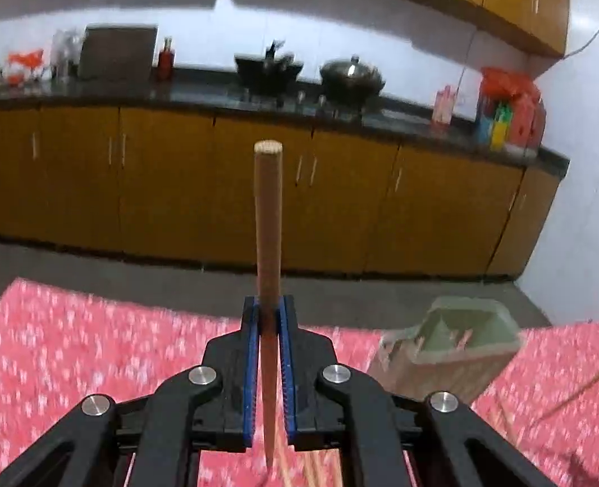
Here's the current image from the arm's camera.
Report the depth difference of the spot at [104, 27] with respect to the spot at [293, 376]. No need to be exact. Tell me briefly.
About 1.3 m.
Report the depth difference of the spot at [557, 248] with respect to the spot at [375, 327]. No need to be exact. Tell me briefly.
About 0.2 m.
Report the depth difference of the spot at [300, 93] with respect to the spot at [223, 127]. No need to be exact. Tell me briefly.
About 0.2 m.
At what distance from the camera does the spot at [254, 95] appear? No need to be exact. Tell me briefly.
Depth: 1.4 m.
how far between the spot at [300, 93] and the spot at [104, 27]
No need to be exact. Tell me briefly.
Just about 1.1 m.
